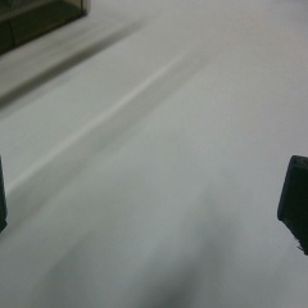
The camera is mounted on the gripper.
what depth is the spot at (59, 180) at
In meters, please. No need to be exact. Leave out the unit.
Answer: 0.14
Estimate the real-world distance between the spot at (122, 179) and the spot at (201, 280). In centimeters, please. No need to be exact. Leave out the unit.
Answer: 6
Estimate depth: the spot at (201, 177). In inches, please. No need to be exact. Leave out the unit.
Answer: 6
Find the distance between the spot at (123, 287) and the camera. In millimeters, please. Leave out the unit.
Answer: 121
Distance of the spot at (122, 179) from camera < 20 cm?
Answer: yes
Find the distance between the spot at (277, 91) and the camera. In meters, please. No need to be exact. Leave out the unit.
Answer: 0.23
